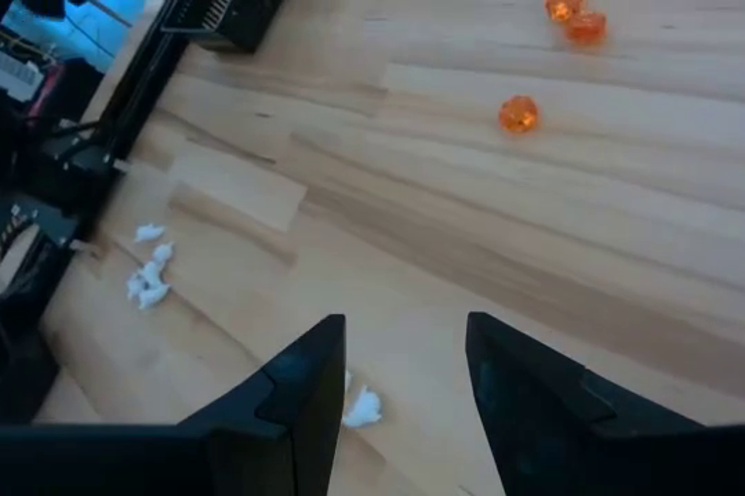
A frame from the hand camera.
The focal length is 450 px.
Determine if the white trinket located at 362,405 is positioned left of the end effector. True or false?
true
